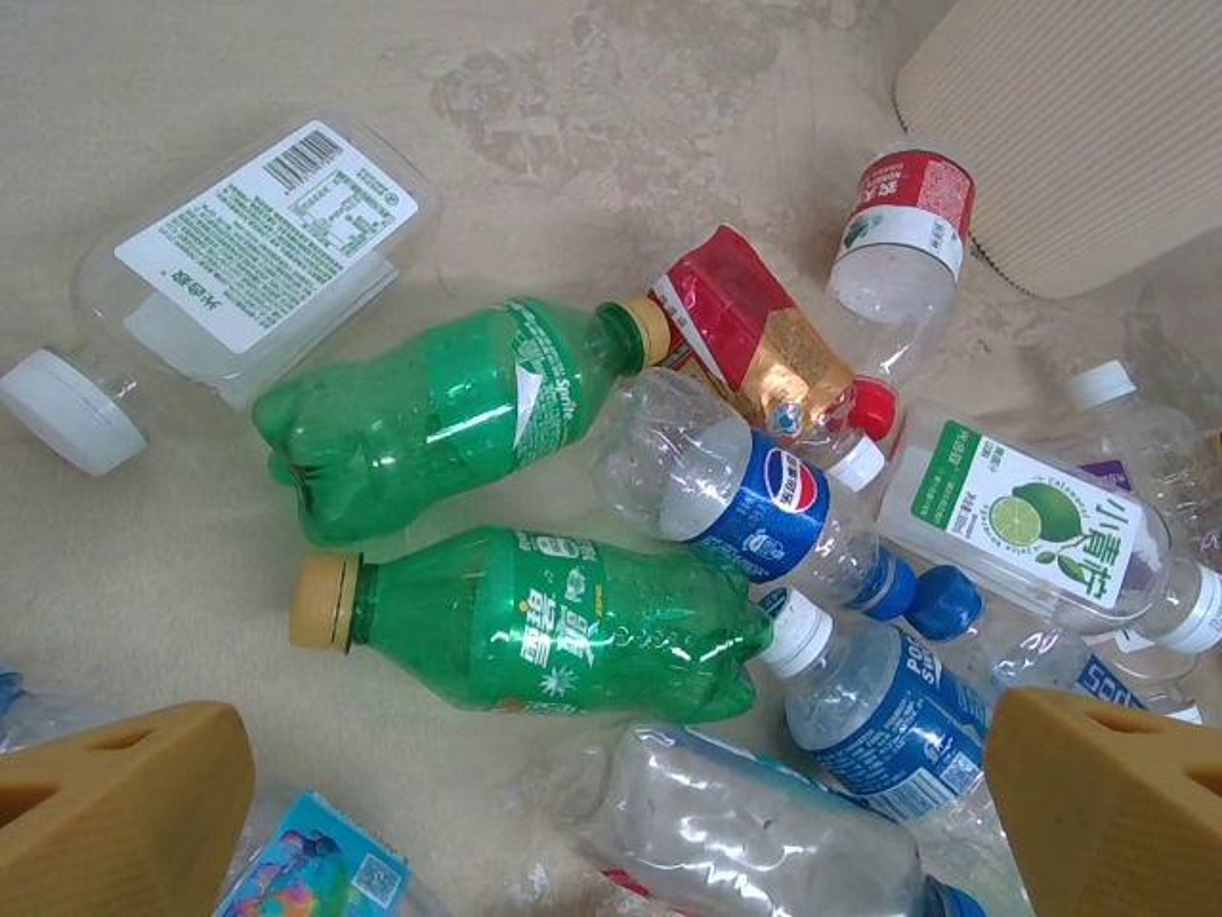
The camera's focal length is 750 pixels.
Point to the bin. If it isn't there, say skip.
column 1089, row 134
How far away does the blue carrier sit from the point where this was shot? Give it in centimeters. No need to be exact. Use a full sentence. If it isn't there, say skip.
skip
